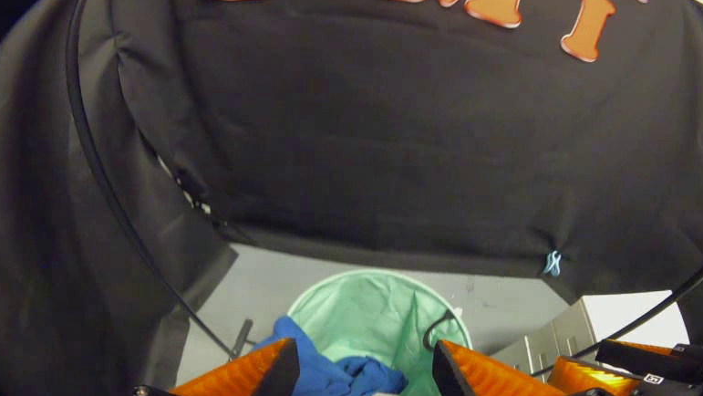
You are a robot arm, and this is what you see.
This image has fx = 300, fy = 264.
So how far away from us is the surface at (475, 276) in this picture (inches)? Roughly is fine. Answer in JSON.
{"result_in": 46}

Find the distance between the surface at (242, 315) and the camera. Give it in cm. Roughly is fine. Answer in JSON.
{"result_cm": 86}

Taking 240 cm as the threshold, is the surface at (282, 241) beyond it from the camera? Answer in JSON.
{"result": false}

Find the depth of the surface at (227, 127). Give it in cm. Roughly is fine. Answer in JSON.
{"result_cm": 72}

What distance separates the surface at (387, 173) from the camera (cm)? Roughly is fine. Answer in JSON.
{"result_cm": 84}

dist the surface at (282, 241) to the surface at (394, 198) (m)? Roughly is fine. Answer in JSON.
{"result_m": 0.46}

